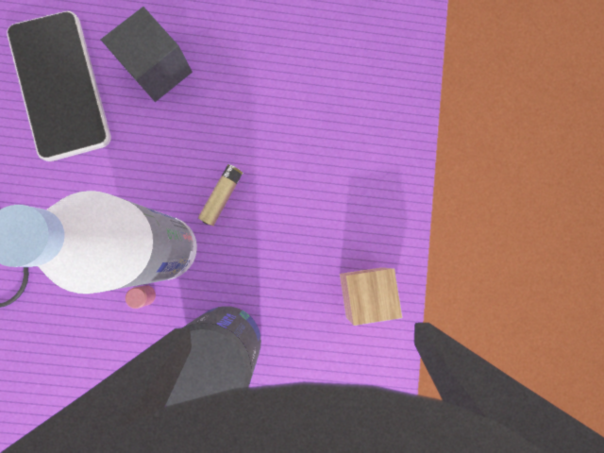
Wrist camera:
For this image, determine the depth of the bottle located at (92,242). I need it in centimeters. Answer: Its depth is about 21.4 centimeters.
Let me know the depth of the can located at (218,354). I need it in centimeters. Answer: Looks like 28.0 centimeters.
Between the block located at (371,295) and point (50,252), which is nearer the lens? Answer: Point (50,252) is nearer.
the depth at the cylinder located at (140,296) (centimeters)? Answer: Its depth is about 36.2 centimeters.
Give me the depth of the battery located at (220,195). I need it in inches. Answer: It's roughly 15.0 inches from the lens.
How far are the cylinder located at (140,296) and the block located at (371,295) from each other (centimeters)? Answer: They're about 22.3 centimeters apart.
